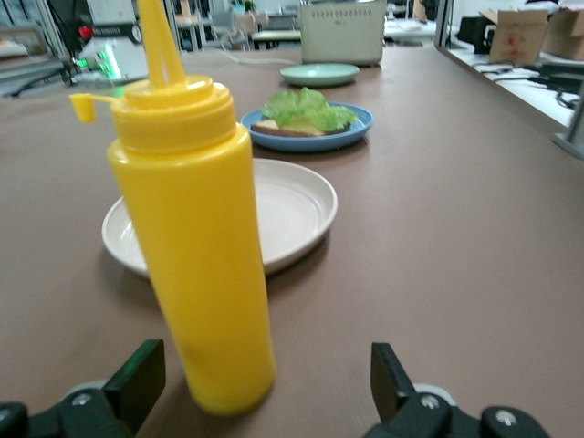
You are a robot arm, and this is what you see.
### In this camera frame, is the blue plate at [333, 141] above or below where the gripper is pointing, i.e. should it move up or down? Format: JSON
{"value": "up"}

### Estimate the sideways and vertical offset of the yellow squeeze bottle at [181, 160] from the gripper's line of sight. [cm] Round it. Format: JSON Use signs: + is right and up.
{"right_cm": -3, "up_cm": 8}

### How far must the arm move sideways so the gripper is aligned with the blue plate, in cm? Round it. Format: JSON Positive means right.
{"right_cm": 6}

